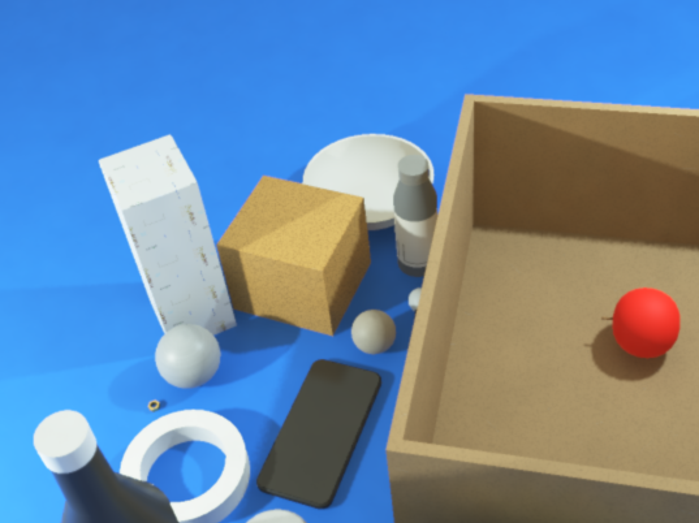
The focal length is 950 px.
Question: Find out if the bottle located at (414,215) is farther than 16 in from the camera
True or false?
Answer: true

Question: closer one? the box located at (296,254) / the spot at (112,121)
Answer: box located at (296,254)

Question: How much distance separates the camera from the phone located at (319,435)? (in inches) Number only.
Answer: 33.8

